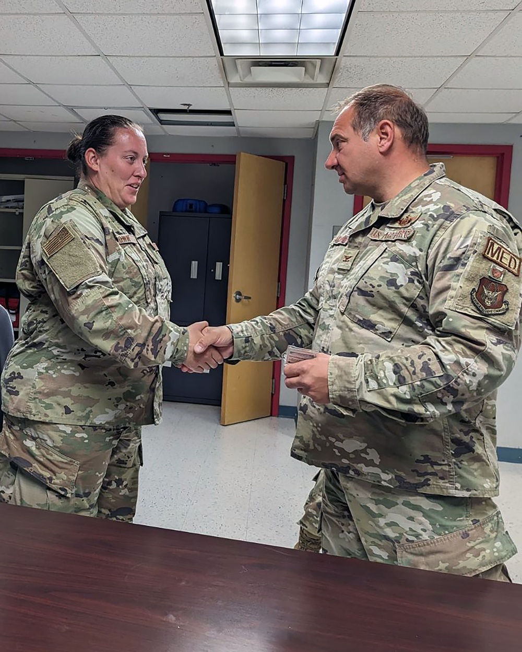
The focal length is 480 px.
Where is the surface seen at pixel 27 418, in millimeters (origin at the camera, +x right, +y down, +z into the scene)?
(-676, 267, 1383)

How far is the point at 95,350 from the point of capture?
1.42m

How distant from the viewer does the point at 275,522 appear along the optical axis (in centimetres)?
243

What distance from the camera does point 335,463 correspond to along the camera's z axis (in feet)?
3.79

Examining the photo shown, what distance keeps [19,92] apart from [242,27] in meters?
1.90

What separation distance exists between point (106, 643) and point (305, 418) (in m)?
0.74

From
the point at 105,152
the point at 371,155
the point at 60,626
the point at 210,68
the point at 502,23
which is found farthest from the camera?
the point at 210,68

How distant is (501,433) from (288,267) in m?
2.22

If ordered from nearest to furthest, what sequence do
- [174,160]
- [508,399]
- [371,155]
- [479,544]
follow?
1. [479,544]
2. [371,155]
3. [508,399]
4. [174,160]

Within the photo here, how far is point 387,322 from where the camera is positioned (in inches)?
43.2

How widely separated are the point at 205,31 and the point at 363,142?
166cm

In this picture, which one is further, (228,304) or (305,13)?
(228,304)

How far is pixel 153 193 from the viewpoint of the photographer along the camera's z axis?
5.14m

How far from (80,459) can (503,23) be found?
2579mm

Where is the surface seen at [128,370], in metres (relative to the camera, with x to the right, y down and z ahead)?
(-0.41, 0.14, 1.48)

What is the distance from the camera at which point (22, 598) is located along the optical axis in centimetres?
63

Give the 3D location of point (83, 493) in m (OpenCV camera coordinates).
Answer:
(-0.54, 0.51, 1.44)

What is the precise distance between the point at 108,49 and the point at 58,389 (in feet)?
7.01

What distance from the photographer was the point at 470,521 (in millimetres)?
1061

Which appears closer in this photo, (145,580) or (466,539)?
(145,580)

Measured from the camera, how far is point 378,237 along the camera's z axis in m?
1.16

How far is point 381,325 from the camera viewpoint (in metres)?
1.10
